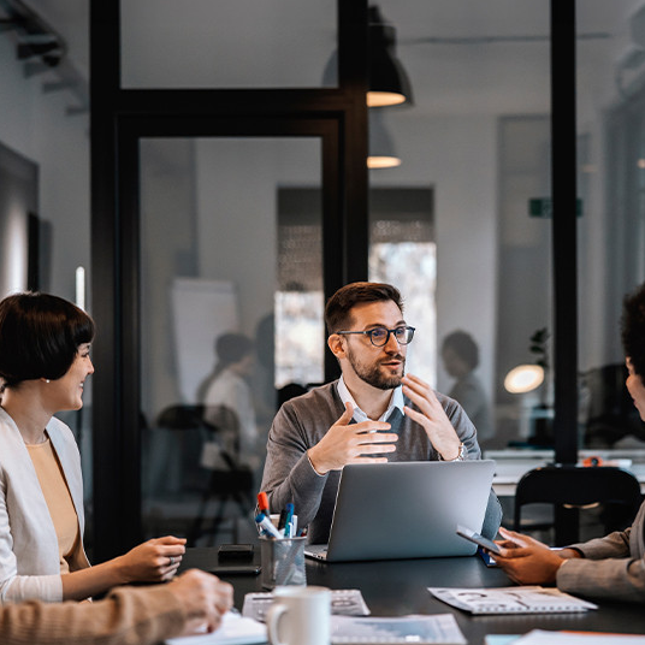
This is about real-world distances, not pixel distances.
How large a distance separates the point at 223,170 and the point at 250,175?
119mm

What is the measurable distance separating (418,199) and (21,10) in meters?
1.85

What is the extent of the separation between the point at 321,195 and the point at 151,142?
0.75 metres

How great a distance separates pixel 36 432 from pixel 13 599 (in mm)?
505

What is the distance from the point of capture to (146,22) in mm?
4294

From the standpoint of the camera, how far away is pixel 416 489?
7.53ft

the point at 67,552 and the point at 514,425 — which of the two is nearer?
the point at 67,552

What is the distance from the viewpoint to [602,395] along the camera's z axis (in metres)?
4.27

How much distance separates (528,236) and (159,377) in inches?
65.3

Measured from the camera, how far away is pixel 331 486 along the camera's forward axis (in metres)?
2.84

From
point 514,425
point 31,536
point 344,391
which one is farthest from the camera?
point 514,425

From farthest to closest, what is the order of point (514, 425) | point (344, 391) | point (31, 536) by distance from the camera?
1. point (514, 425)
2. point (344, 391)
3. point (31, 536)

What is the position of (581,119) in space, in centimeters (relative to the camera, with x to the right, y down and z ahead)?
(109, -85, 428)

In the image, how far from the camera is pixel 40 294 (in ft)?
8.00

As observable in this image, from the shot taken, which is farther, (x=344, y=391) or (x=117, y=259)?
(x=117, y=259)

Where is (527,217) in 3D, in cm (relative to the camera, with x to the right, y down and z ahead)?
(86, -44, 428)

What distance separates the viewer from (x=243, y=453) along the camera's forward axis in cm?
434

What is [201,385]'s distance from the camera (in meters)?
4.34

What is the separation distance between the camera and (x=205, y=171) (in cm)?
434

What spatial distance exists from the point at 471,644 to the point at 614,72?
3.19m

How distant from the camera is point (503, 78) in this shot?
4.31 metres

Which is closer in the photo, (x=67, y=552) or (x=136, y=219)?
(x=67, y=552)

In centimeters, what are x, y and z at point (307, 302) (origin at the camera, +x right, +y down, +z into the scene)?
(-6, -8, 431)
